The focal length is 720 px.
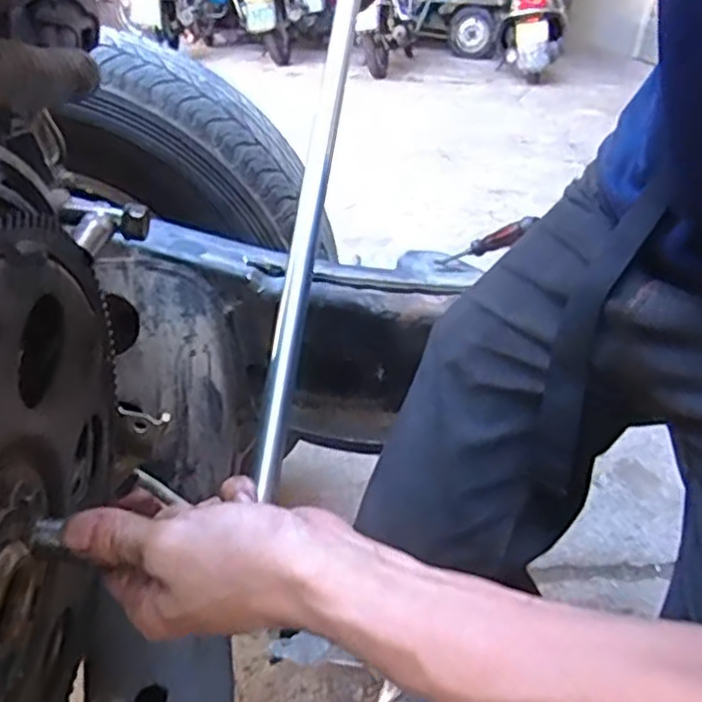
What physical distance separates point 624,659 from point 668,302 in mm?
256

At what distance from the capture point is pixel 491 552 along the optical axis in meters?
0.566

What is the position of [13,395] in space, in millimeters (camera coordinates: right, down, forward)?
(-136, 18, 290)

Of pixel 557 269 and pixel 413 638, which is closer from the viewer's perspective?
pixel 413 638

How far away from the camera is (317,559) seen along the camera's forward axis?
296 millimetres

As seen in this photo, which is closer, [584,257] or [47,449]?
[47,449]

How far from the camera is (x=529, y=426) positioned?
0.555 meters

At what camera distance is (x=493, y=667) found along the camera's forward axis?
261 millimetres

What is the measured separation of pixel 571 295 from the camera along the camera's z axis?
49.8cm

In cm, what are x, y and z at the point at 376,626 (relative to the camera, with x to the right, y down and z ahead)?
(1.0, 10.7, 27.7)

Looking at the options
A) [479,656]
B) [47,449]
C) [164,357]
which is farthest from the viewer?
[164,357]

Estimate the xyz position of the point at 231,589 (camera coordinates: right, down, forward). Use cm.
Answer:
(-4.9, 9.9, 29.6)

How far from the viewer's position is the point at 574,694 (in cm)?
24.8

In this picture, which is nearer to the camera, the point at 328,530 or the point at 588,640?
the point at 588,640

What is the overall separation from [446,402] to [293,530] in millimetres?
281

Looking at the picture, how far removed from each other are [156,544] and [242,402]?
38.2 centimetres

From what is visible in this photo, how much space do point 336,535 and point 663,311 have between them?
0.261 meters

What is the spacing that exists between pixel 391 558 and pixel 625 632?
9.5 cm

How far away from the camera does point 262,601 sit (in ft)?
0.969

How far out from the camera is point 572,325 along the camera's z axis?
1.621 ft

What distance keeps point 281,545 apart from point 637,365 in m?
0.267

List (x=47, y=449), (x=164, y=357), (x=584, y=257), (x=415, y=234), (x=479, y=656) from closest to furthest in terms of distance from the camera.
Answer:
(x=479, y=656), (x=47, y=449), (x=584, y=257), (x=164, y=357), (x=415, y=234)

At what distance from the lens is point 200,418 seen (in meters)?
0.616
